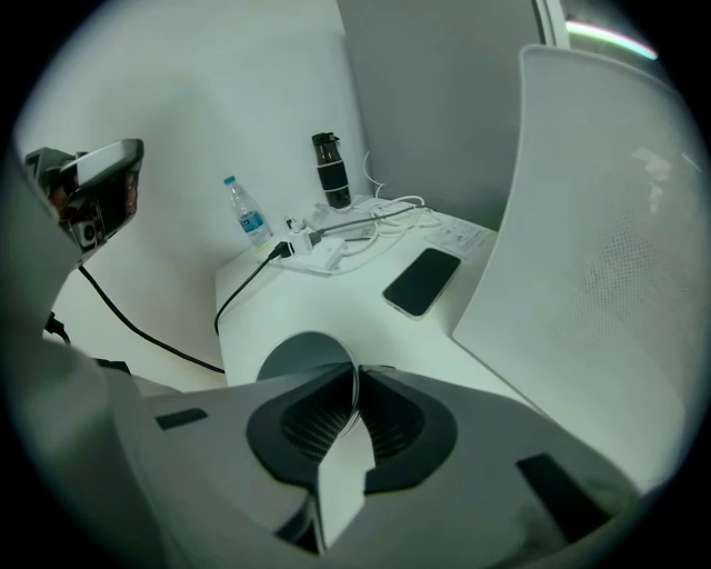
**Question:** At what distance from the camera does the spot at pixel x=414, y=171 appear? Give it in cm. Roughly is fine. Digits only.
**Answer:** 43

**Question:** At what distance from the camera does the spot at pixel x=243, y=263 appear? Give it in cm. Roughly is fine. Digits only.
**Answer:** 43

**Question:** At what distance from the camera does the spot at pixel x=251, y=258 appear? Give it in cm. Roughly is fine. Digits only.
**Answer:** 44

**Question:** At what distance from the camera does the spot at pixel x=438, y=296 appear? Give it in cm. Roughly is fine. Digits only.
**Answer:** 23

